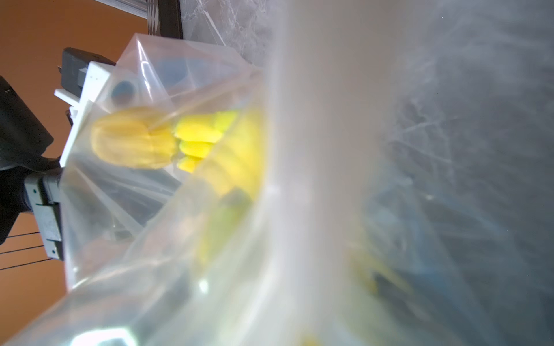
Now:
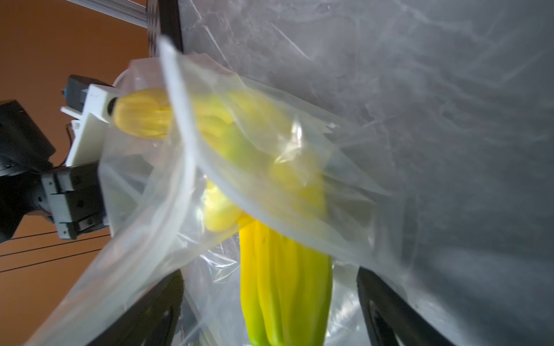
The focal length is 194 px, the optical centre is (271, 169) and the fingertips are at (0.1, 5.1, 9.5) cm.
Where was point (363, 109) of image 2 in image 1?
[408, 106]
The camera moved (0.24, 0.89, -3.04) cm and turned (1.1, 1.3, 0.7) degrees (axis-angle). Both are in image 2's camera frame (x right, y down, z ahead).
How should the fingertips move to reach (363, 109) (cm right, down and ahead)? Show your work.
Match in image 1: (408, 106)
Lens distortion: small
With the camera's turn undone = (408, 106) rotated by (-1.1, -1.3, -0.7) degrees = (400, 109)
Parallax in x = 400 − 363 = 37 px
Pixels from centre = 400 − 271 = 129 px
Depth = (focal length × move right − pixels from centre × move ahead) / parallax = (194 × 0.24 − 129 × (-3.04)) / 37 = (46.56 − (-392.16)) / 37 = 438.72 / 37 = 11.9 cm
Right of the camera ≈ 5.7 cm
Down from the camera ≈ -3.4 cm
Offset = (right, down, depth) − fingertips = (5.7, -3.4, 11.9) − (0.1, 5.1, 9.5) = (5.6, -8.5, 2.4) cm
Is that point where the fingertips would close? no
